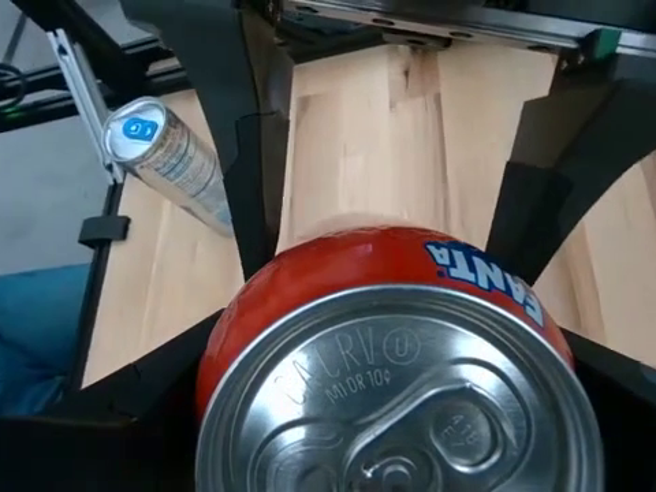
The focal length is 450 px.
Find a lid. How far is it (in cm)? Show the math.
Pixel: (399, 391)
Edge pixels: (217, 388), (581, 388)
Size in pixels = 581 - 217 = 364 px
Real size ≈ 5.3 cm
Depth = focal length × real size / size in pixels = 450 × 5.3 / 364 = 6.6 cm
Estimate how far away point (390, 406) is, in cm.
6.4
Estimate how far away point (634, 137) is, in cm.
9.5
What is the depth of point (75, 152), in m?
1.490
